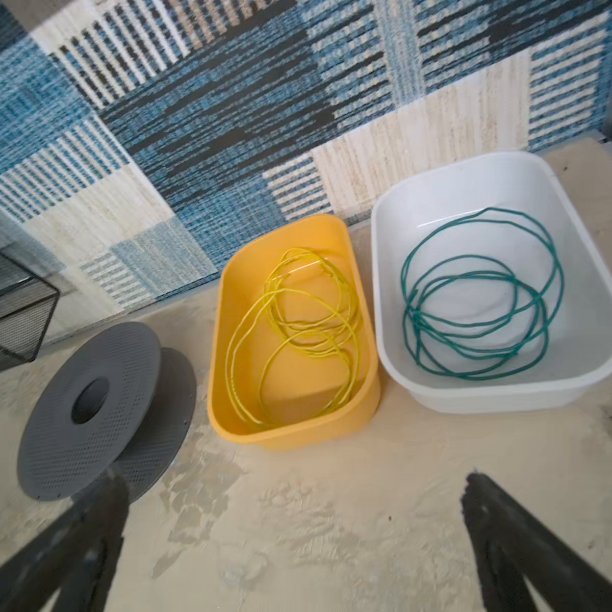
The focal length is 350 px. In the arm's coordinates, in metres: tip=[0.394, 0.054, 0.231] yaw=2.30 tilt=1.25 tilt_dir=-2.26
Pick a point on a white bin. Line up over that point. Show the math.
White bin: at (497, 179)
Going straight down, the gripper lands at: (424, 583)
Error right in the picture: about 0.159 m
Error up in the picture: about 0.296 m
Picture right, in the arm's axes = (cos(yaw), sin(yaw)) = (cos(2.30), sin(2.30)) = (-0.666, 0.746)
Picture up, in the arm's axes = (-sin(yaw), cos(yaw)) = (-0.746, -0.666)
Move = error right * picture right + error up * picture up = 0.159 * (-0.666, 0.746) + 0.296 * (-0.746, -0.666) = (-0.327, -0.079) m
Goal = tip + move = (0.394, 0.054) + (-0.327, -0.079) = (0.067, -0.025) m
Length of the move = sqrt((-0.327)^2 + (-0.079)^2) = 0.336 m
Already lined up (within 0.02 m)? 0.336 >= 0.02, so no
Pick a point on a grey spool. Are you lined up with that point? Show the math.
Grey spool: at (96, 398)
Going straight down, the gripper lands at: (424, 583)
Error right in the picture: about -0.334 m
Error up in the picture: about 0.179 m
Picture right, in the arm's axes = (cos(yaw), sin(yaw)) = (cos(2.30), sin(2.30)) = (-0.666, 0.746)
Picture up, in the arm's axes = (-sin(yaw), cos(yaw)) = (-0.746, -0.666)
Move = error right * picture right + error up * picture up = -0.334 * (-0.666, 0.746) + 0.179 * (-0.746, -0.666) = (0.089, -0.368) m
Goal = tip + move = (0.394, 0.054) + (0.089, -0.368) = (0.483, -0.314) m
Length of the move = sqrt(0.089^2 + (-0.368)^2) = 0.379 m
Lined up (within 0.02 m)? 0.379 >= 0.02, so no
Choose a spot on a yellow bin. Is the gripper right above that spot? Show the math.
Yellow bin: at (303, 381)
Going straight down, the gripper lands at: (424, 583)
Error right in the picture: about -0.083 m
Error up in the picture: about 0.165 m
Picture right, in the arm's axes = (cos(yaw), sin(yaw)) = (cos(2.30), sin(2.30)) = (-0.666, 0.746)
Picture up, in the arm's axes = (-sin(yaw), cos(yaw)) = (-0.746, -0.666)
Move = error right * picture right + error up * picture up = -0.083 * (-0.666, 0.746) + 0.165 * (-0.746, -0.666) = (-0.068, -0.172) m
Goal = tip + move = (0.394, 0.054) + (-0.068, -0.172) = (0.326, -0.118) m
Length of the move = sqrt((-0.068)^2 + (-0.172)^2) = 0.185 m
Lined up (within 0.02 m)? 0.185 >= 0.02, so no
